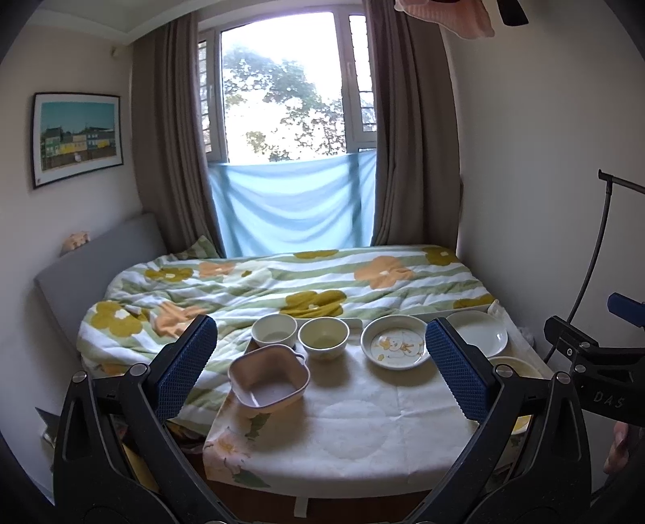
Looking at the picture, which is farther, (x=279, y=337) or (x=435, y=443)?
(x=279, y=337)

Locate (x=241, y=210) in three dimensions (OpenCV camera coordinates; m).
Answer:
(-0.579, -0.261, 1.680)

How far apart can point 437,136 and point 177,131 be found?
1661mm

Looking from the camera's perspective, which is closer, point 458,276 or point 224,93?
point 458,276

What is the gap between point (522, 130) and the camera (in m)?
0.688

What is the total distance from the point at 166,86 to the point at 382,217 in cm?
169.2

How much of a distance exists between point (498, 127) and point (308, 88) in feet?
3.939

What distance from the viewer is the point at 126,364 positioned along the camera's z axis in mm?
610

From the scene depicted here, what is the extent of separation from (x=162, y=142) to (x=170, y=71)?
0.515m

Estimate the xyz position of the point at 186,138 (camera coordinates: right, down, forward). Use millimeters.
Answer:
(-901, -711, 1344)

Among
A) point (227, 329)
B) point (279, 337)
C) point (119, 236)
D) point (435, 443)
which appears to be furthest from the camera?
point (119, 236)

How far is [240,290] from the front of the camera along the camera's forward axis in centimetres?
114.3

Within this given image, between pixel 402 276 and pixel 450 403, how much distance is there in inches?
32.60

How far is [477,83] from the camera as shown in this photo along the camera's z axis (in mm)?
890

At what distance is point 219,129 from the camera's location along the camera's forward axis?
1488 millimetres

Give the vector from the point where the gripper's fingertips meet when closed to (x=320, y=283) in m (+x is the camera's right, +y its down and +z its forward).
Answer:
(-0.014, 0.139, 1.041)

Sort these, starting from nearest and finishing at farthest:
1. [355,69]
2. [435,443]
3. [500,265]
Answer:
[435,443] → [500,265] → [355,69]

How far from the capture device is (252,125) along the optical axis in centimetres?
151.8

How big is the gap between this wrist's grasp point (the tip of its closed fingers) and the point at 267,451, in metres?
0.366

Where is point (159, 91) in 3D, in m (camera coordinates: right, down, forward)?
(-1.116, -1.059, 1.163)

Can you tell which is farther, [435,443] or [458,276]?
[458,276]

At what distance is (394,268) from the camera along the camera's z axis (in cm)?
122.8

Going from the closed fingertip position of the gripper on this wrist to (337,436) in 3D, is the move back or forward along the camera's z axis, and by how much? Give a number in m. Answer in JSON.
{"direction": "forward", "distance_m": 0.201}

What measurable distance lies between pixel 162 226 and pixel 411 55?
202.9 centimetres

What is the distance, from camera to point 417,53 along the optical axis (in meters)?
1.103

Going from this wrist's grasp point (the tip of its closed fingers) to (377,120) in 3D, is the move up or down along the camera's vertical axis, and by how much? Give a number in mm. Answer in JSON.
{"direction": "up", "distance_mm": 782}

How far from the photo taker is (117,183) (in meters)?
1.155
